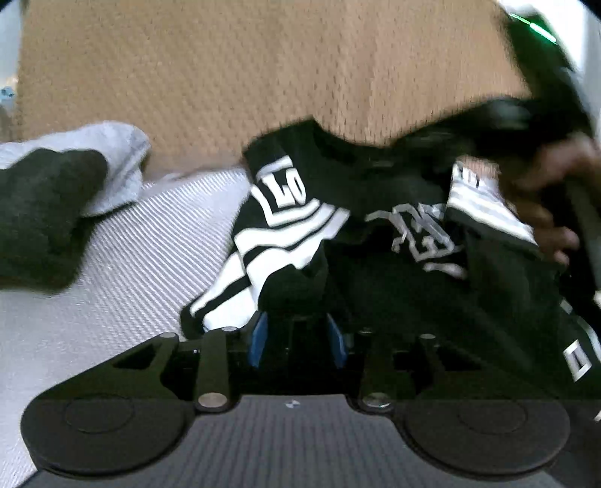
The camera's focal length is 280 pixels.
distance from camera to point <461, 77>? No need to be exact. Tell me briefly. It's roughly 358 mm from the lens.
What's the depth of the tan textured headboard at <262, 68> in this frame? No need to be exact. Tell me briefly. About 319 mm.
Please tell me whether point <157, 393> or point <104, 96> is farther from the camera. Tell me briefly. Point <104, 96>, by depth.
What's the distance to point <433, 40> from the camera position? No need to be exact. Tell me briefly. Looks like 313 mm.
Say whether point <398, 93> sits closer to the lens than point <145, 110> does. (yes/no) No.
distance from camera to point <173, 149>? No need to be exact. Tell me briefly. 339 mm or so.
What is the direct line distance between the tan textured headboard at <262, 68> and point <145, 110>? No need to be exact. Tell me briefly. Straight line: 169 mm.
